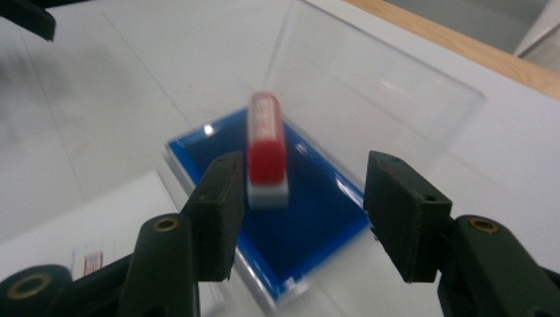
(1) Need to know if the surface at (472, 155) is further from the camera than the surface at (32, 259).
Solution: yep
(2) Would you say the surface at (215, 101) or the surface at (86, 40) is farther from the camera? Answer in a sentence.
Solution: The surface at (86, 40) is the more distant one.
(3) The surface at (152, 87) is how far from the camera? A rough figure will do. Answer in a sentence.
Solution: The camera is 277 millimetres from the surface at (152, 87).
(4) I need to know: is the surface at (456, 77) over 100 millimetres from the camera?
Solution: yep
